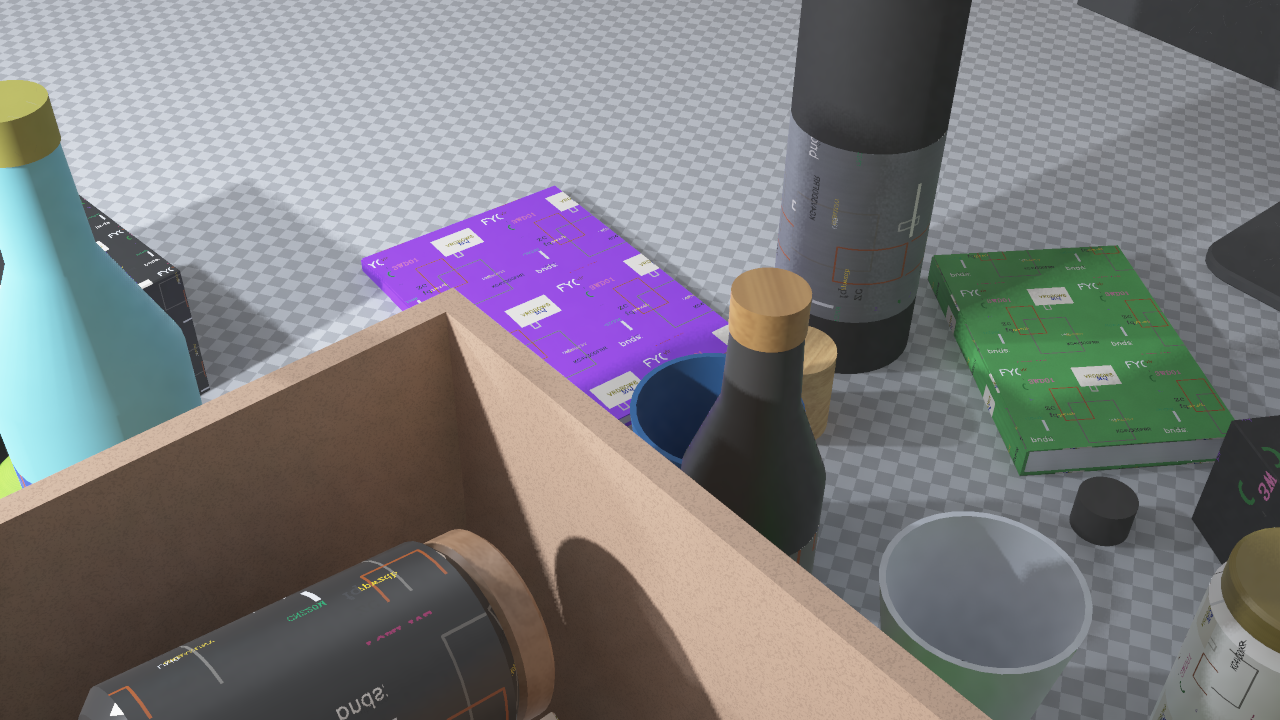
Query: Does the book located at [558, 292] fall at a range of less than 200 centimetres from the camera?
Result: yes
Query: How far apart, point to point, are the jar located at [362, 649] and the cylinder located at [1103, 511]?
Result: Somewhere around 43.8 centimetres.
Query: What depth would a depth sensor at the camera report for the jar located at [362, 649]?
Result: Depth: 40.9 centimetres.
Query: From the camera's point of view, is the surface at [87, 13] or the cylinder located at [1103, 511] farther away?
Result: The surface at [87, 13].
